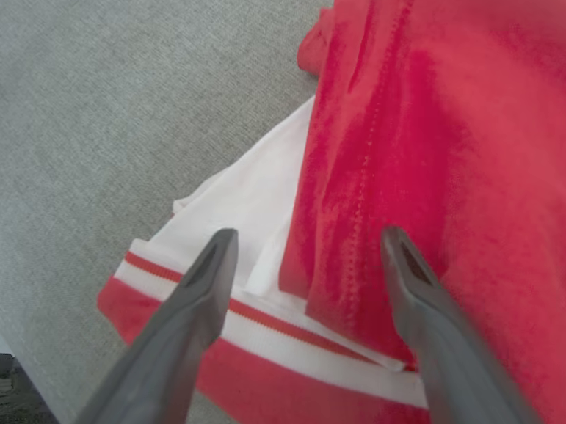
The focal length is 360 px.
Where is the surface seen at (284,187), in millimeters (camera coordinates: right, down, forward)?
(1, -9, 134)

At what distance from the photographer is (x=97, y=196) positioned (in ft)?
0.556

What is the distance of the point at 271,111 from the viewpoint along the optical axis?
0.162m

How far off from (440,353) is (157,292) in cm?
9.4

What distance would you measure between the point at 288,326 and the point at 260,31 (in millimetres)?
143

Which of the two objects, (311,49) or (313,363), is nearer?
(313,363)

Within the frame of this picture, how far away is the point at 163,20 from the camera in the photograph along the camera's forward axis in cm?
19.9

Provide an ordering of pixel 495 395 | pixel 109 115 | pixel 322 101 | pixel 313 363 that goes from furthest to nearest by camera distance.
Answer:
pixel 109 115
pixel 322 101
pixel 313 363
pixel 495 395

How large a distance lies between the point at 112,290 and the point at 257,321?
2.11 inches

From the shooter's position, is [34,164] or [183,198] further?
[34,164]

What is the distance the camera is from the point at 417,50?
0.124 m

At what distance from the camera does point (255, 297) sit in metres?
0.122

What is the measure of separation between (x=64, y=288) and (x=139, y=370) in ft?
0.363

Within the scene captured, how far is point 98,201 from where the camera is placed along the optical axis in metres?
0.169

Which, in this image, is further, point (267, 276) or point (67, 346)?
point (67, 346)

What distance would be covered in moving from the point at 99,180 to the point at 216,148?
57mm

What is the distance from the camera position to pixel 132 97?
184 millimetres

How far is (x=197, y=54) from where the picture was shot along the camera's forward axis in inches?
7.24

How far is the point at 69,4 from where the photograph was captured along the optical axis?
224 mm

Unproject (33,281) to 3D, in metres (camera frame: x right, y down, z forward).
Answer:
(-0.108, 0.030, 0.165)

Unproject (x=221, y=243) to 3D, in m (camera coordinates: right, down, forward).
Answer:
(-0.017, 0.009, 0.105)

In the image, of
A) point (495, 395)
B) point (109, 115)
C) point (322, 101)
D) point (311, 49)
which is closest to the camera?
point (495, 395)

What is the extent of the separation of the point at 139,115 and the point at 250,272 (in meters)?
0.100
